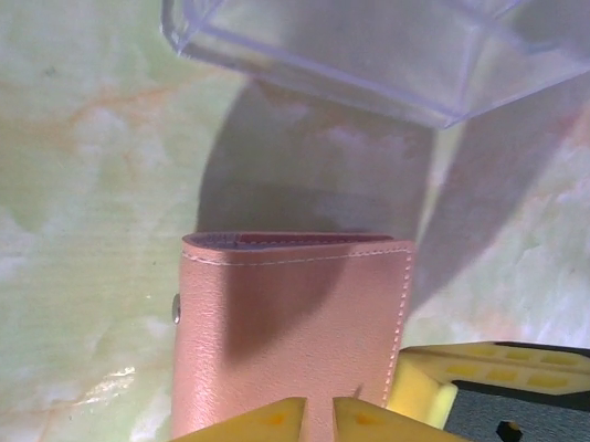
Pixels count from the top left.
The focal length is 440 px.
Q: where's the card holder at (x=293, y=312) from the tool tip, lateral vertical and depth
In cm, please. Leave out the unit. Use signs: + is left and down and forward.
A: [0.6, -1.1, 1.4]
